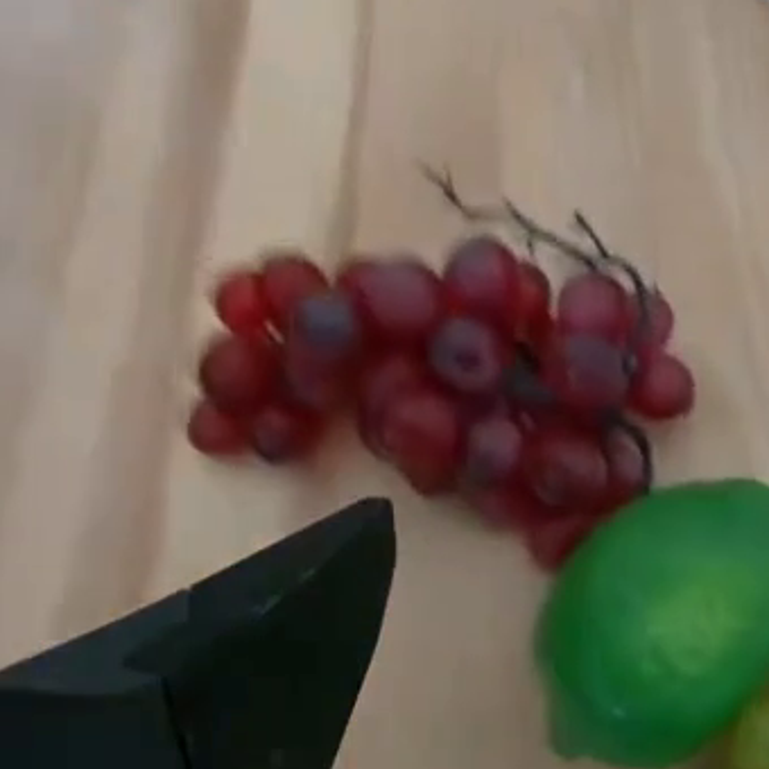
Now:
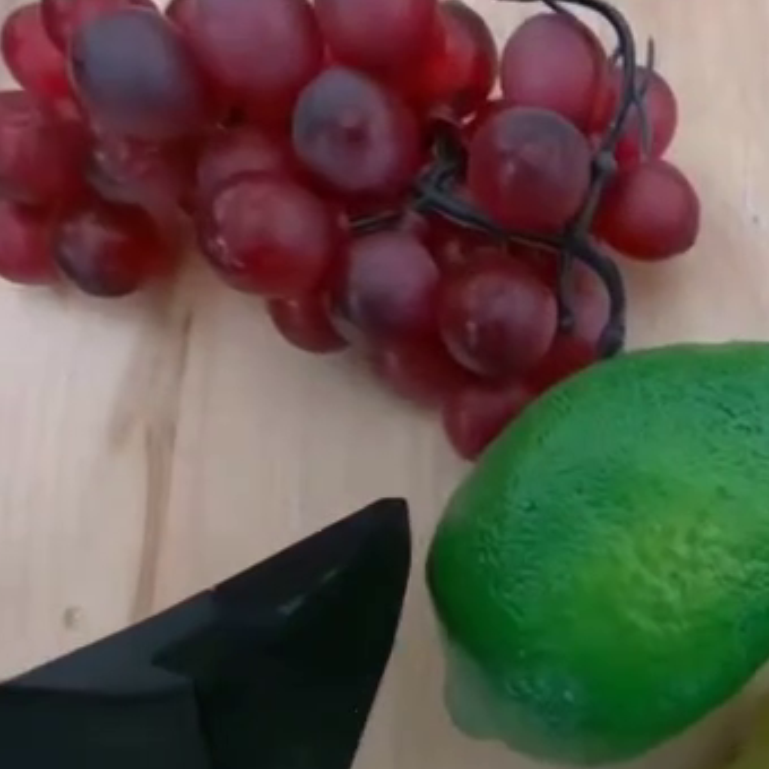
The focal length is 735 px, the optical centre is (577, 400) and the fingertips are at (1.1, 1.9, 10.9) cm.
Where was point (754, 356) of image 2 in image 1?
[738, 489]
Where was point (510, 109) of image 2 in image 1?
[568, 335]
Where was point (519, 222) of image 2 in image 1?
[580, 408]
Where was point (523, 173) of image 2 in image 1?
[581, 377]
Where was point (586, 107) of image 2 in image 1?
[615, 327]
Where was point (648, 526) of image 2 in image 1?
[684, 599]
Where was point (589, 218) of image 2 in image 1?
[623, 397]
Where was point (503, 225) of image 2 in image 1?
[569, 409]
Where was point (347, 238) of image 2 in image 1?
[466, 424]
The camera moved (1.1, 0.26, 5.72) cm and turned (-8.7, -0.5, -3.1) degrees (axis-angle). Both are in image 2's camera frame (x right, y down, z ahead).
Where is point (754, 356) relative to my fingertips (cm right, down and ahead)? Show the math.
Same point in image 1: (738, 489)
Lens distortion: small
With the camera's turn undone = (738, 489) rotated by (8.7, 0.5, 3.1) degrees = (741, 386)
Parallax in y = 386 - 356 = 30 px
Pixels from centre = 386 - 400 = -14 px
Depth = (focal length * move down - pixels from centre * move ahead) / parallax = (735 * 0.26 - (-14) * 5.72) / 30 = (191.1 - (-80.08)) / 30 = 271.18 / 30 = 9.0 cm
Right of the camera = (x - centre x) * depth / focal length = (754 - 577) * 9.0 / 735 = 2.2 cm
Down from the camera = (y - centre y) * depth / focal length = (356 - 400) * 9.0 / 735 = -0.5 cm
From the fingertips = (right, down, depth) - fingertips = (2.2, -0.5, 9.0) - (1.1, 1.9, 10.9) = (1.1, -2.4, -1.9) cm
Between the fingers? no
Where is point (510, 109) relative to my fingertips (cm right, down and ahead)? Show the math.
Same point in image 1: (568, 335)
Lens distortion: small
With the camera's turn undone = (568, 335) rotated by (8.7, 0.5, 3.1) degrees = (581, 220)
Parallax in y = 220 - 109 = 111 px
Pixels from centre = 220 - 400 = -180 px
Depth = (focal length * move down - pixels from centre * move ahead) / parallax = (735 * 0.26 - (-180) * 5.72) / 111 = (191.1 - (-1029.6)) / 111 = 1220.7 / 111 = 11.0 cm
Right of the camera = (x - centre x) * depth / focal length = (510 - 577) * 11.0 / 735 = -1.0 cm
Down from the camera = (y - centre y) * depth / focal length = (109 - 400) * 11.0 / 735 = -4.4 cm
From the fingertips = (right, down, depth) - fingertips = (-1.0, -4.4, 11.0) - (1.1, 1.9, 10.9) = (-2.1, -6.3, 0.1) cm
Between the fingers? no
